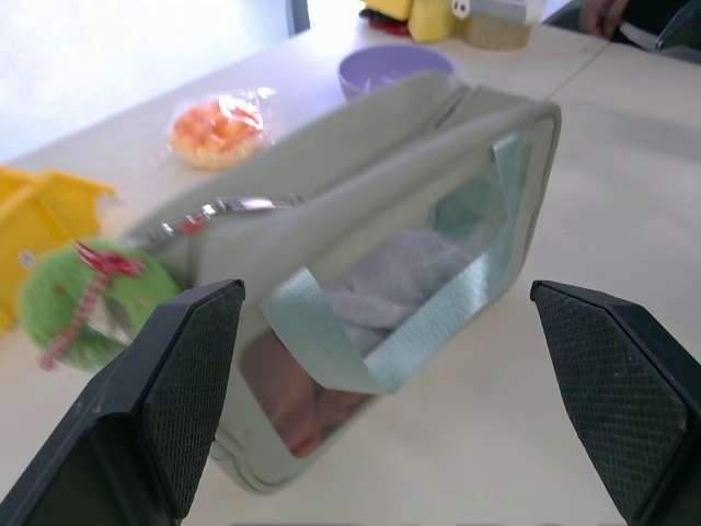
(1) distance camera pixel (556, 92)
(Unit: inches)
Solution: 22.1 inches from the camera.
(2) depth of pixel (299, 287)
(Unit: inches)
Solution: 6.4 inches.
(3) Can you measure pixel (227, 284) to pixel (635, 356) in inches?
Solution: approx 3.0 inches
